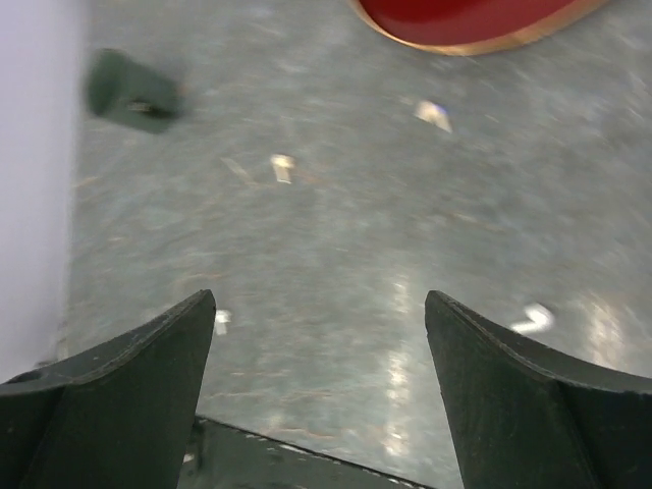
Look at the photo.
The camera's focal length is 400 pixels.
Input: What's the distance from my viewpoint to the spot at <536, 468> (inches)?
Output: It's 2.9 in away.
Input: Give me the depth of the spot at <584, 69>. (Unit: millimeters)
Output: The spot at <584, 69> sits about 328 mm away.
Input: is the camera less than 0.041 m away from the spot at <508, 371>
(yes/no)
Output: no
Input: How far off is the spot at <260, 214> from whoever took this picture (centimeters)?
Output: About 48.0 cm.
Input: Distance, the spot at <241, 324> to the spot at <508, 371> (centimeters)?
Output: My estimate is 43.0 cm.
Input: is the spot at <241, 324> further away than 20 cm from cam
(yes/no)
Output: yes
